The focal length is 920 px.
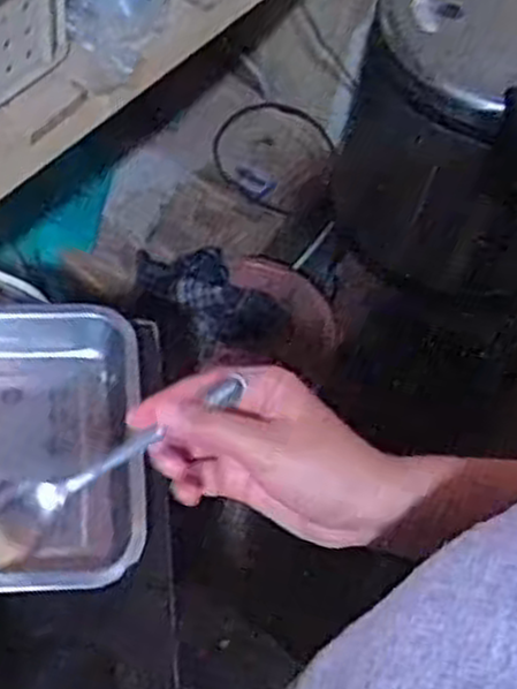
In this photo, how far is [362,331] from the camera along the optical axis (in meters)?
1.45

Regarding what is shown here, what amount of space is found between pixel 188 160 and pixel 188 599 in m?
1.39

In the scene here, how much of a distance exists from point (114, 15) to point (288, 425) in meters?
0.81

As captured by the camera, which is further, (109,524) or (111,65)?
(111,65)

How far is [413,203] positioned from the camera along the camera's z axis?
1329mm

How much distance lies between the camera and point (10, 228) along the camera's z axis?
1.49m

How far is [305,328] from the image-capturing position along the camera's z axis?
1.44 m

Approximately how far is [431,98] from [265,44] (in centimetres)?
65.3

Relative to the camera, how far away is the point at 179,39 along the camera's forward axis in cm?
115.7

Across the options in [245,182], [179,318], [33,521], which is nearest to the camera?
[33,521]

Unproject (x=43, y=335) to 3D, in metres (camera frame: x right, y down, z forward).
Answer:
(-0.194, -0.007, 0.803)

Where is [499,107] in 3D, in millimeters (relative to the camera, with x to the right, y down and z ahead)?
(287, -285, 1193)

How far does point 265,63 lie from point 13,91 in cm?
86.2

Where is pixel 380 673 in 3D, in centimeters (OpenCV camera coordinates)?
(4.2, 11.5, 32.1)

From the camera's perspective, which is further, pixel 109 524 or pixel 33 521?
pixel 109 524

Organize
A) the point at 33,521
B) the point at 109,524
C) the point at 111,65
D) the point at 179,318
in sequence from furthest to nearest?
the point at 179,318 > the point at 111,65 > the point at 109,524 > the point at 33,521

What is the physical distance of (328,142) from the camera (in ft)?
6.13

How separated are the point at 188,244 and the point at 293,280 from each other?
250 millimetres

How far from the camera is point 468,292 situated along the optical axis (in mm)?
1399

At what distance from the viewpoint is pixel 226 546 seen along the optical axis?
703 mm

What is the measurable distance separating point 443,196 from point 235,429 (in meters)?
0.93

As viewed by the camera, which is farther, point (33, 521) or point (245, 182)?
point (245, 182)

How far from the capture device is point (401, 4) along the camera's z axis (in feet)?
4.42
